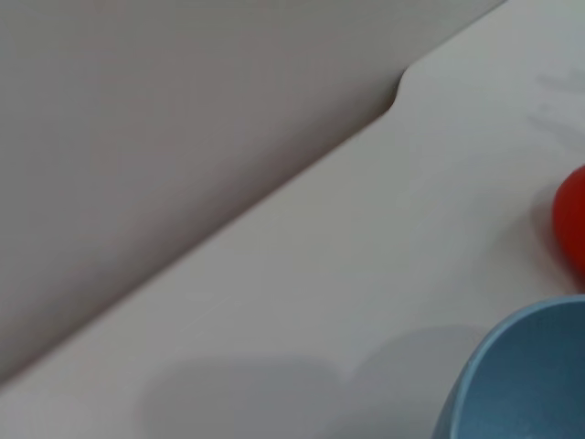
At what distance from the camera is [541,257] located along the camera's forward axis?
340 millimetres

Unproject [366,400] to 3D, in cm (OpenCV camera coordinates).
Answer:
(4.2, 9.3, 29.3)

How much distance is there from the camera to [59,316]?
0.324m

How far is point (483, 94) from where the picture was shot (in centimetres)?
43.0

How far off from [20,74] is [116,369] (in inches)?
6.51

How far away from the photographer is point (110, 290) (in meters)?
0.341

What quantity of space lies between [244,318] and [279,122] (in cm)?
13.0

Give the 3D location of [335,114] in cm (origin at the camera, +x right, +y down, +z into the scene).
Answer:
(3.6, -7.8, 40.6)

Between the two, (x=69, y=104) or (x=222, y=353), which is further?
(x=222, y=353)

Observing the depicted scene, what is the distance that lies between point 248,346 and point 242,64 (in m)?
0.158

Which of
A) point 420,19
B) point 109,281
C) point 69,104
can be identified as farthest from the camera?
point 420,19

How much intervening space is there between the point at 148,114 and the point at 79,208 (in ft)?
0.196

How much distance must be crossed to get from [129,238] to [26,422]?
0.111m

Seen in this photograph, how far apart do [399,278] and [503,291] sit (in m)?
0.059

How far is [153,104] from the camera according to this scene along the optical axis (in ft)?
0.928

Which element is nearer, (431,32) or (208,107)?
(208,107)

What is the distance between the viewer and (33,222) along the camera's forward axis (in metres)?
0.274

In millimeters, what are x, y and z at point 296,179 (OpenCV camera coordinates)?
(7, -30, 392)

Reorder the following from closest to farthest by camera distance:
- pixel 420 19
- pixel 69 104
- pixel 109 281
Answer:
pixel 69 104
pixel 109 281
pixel 420 19

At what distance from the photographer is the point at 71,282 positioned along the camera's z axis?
1.032ft

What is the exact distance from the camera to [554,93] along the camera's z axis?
1.400ft

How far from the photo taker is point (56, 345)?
1.093 ft
